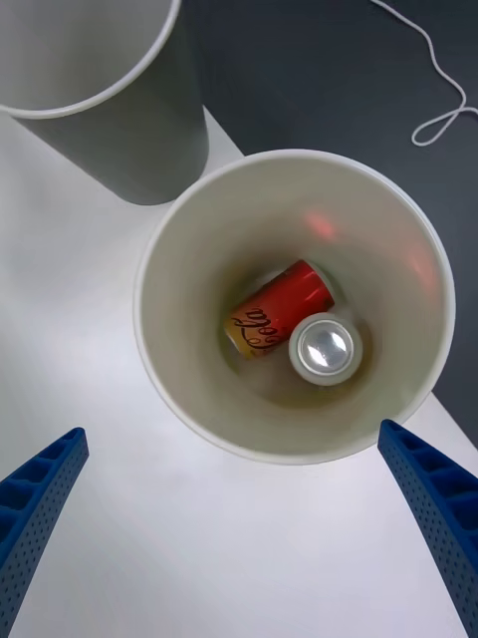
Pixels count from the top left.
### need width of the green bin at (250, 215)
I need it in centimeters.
~20.3 cm

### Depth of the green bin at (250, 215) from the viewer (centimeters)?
~32.9 cm

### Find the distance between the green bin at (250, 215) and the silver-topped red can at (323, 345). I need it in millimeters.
~131 mm

